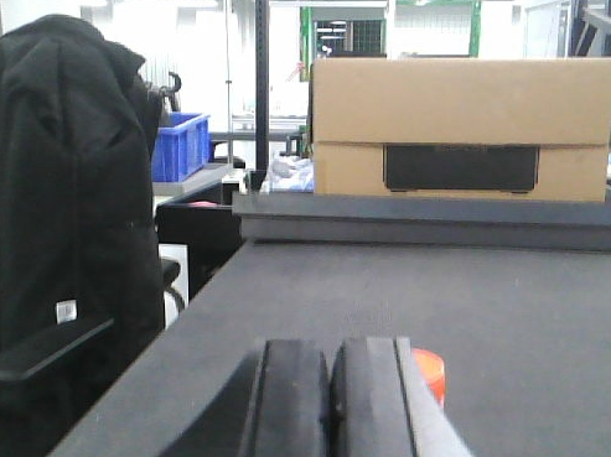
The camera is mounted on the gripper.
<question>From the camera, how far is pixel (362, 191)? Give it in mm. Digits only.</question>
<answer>957</answer>
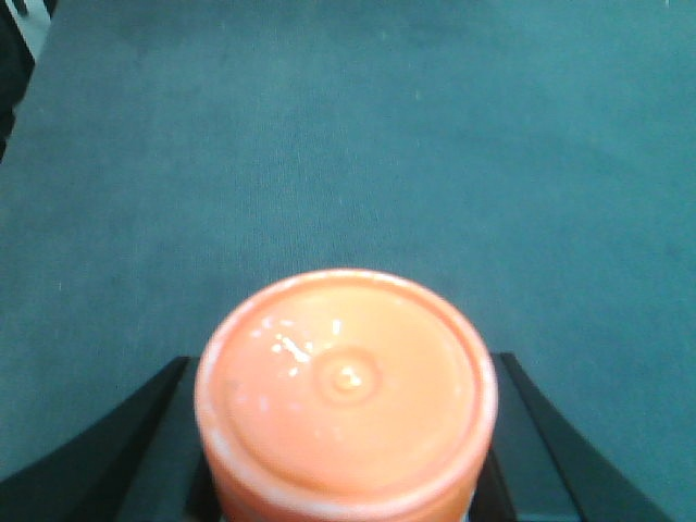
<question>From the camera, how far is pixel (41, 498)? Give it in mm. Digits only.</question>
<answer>66</answer>
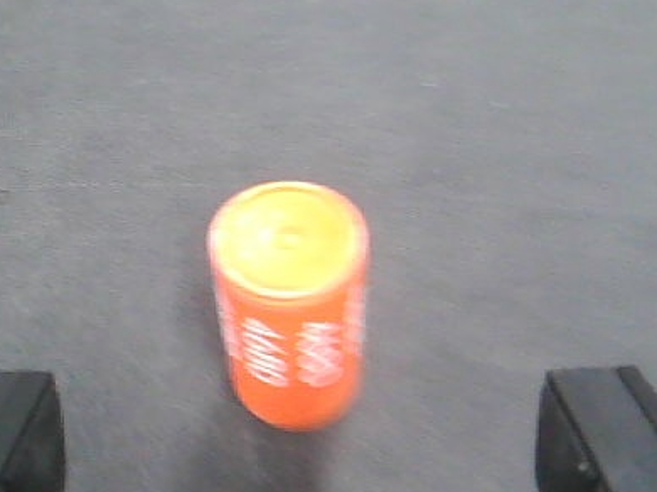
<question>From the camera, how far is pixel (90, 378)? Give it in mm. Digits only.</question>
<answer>306</answer>
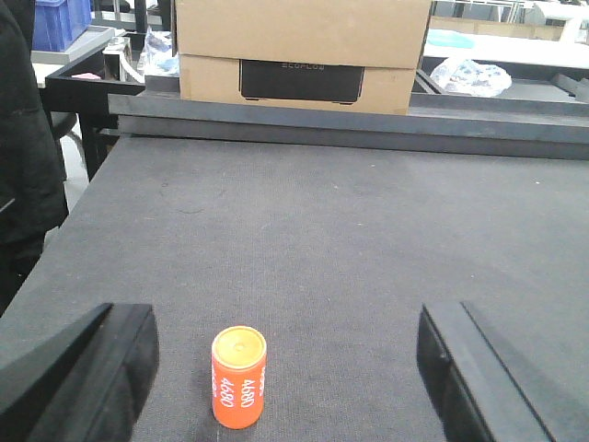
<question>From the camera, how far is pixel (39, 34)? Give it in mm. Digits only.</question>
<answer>1299</answer>
